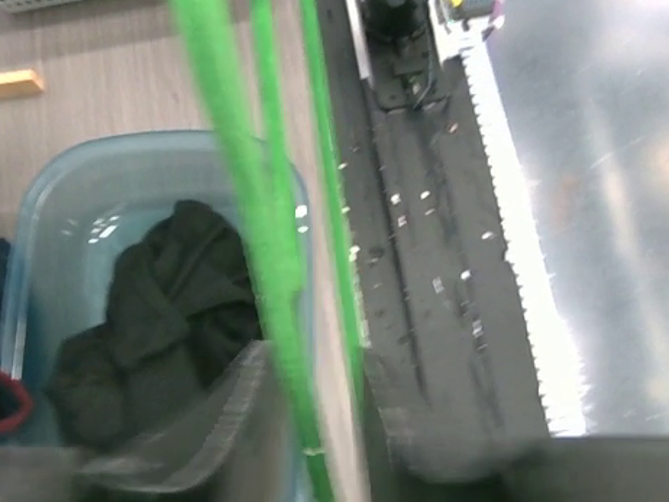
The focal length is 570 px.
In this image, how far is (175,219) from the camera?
0.523 m

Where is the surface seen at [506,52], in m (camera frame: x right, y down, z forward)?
(0.174, -0.201, 0.590)

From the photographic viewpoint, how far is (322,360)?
20.32 inches

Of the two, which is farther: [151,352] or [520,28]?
[520,28]

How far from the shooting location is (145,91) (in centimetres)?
59.6

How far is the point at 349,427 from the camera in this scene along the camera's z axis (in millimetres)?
498

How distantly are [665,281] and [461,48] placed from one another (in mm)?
299

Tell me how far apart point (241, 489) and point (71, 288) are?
1.650 ft

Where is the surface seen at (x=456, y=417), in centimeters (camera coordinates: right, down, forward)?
(10.8, 14.7, 49.4)

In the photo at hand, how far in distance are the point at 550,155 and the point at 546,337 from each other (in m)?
0.179

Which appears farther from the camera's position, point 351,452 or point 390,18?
point 390,18

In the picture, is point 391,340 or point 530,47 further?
point 530,47

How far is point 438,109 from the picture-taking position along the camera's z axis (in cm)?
57.2

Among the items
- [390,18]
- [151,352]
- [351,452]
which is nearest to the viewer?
[151,352]

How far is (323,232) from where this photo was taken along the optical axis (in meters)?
0.551

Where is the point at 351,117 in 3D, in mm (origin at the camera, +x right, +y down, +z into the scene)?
(17, -134, 586)

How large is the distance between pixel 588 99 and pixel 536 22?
9.9 cm

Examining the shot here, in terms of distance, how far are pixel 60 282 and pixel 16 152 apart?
0.544 ft

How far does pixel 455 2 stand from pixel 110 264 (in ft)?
1.428

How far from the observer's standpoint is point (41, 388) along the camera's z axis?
0.469 m

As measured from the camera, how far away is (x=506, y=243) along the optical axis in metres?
0.533

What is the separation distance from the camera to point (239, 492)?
7.8 cm

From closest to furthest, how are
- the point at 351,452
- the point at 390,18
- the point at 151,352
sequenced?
1. the point at 151,352
2. the point at 351,452
3. the point at 390,18
